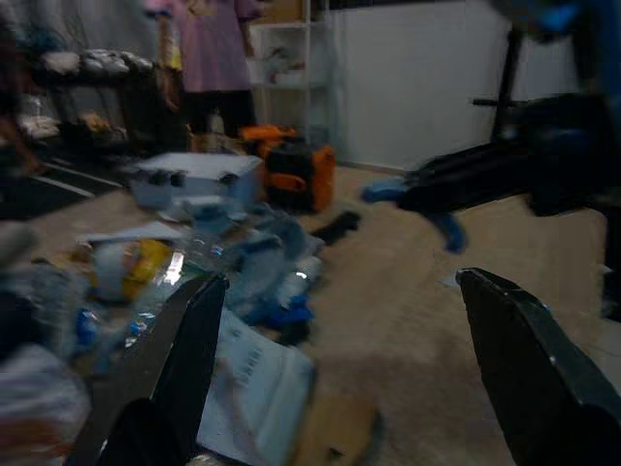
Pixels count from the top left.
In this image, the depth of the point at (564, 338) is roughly 74 mm.
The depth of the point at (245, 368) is 243 mm.
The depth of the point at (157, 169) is 545 mm.
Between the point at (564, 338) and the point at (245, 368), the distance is 202 mm.
